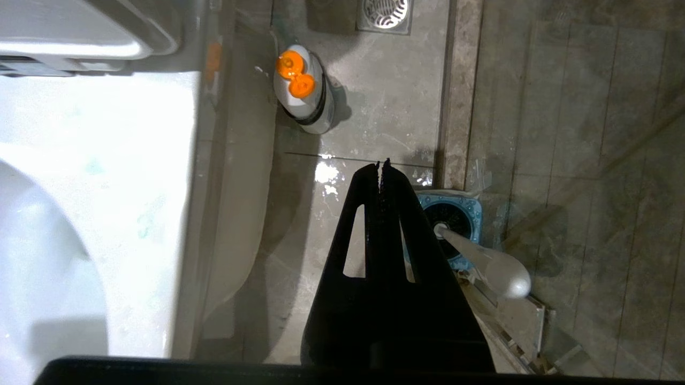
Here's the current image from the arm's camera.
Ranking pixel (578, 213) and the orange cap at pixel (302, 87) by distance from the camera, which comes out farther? pixel (578, 213)
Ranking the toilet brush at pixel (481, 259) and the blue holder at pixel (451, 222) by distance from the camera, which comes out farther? blue holder
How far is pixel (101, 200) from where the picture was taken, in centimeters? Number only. 24.5
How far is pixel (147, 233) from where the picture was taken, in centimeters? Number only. 24.7
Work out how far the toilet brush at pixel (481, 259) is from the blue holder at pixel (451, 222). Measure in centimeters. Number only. 20.4
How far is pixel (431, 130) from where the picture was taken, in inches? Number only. 24.8
